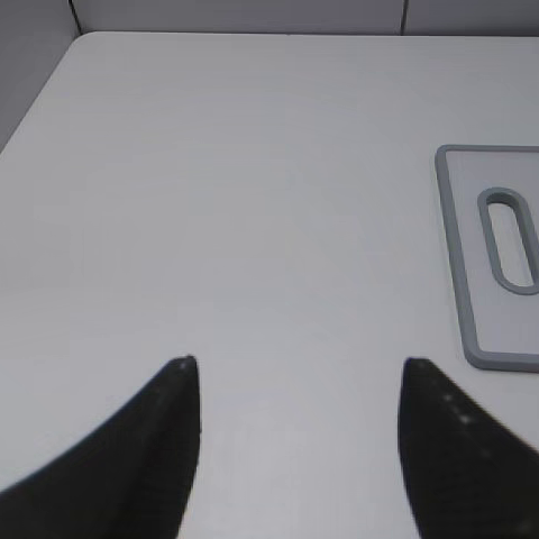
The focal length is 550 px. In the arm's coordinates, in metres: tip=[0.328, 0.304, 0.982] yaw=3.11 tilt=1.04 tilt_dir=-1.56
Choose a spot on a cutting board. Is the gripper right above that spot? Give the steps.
Cutting board: pixel (538, 361)
Where the gripper would land: below the image
Error right in the image ≈ 0.144 m
Error up in the image ≈ 0.122 m
Image right, in the arm's axes = (cos(yaw), sin(yaw)) = (cos(3.11), sin(3.11)) = (-1.000, 0.032)
Image up, in the arm's axes = (-sin(yaw), cos(yaw)) = (-0.032, -1.000)
Move = error right * image right + error up * image up = 0.144 * (-1.000, 0.032) + 0.122 * (-0.032, -1.000) = (-0.148, -0.117) m
Goal = tip + move = (0.328, 0.304) + (-0.148, -0.117) = (0.180, 0.187) m
Distance to move = sqrt((-0.148)^2 + (-0.117)^2) = 0.189 m
Lined up (within 0.02 m)? 0.189 >= 0.02, so no
